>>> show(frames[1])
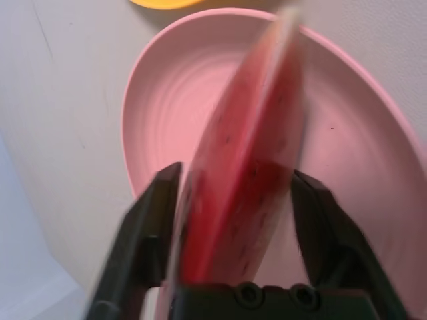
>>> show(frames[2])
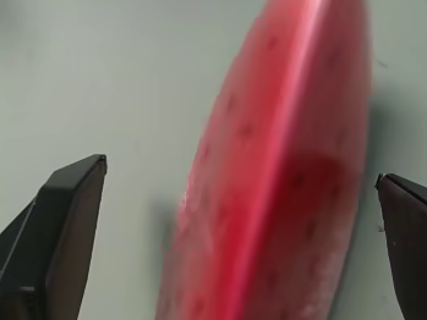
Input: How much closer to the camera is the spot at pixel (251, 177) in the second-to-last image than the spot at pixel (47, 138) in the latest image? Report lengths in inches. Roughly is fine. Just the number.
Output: 3
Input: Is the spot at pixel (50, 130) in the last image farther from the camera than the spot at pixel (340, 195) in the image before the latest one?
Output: Yes.
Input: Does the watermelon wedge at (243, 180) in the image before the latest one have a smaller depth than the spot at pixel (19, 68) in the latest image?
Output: Yes.
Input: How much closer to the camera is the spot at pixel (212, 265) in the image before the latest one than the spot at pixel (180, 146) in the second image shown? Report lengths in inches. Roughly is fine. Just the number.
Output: 3
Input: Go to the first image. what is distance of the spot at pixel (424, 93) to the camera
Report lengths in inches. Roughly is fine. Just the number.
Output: 4
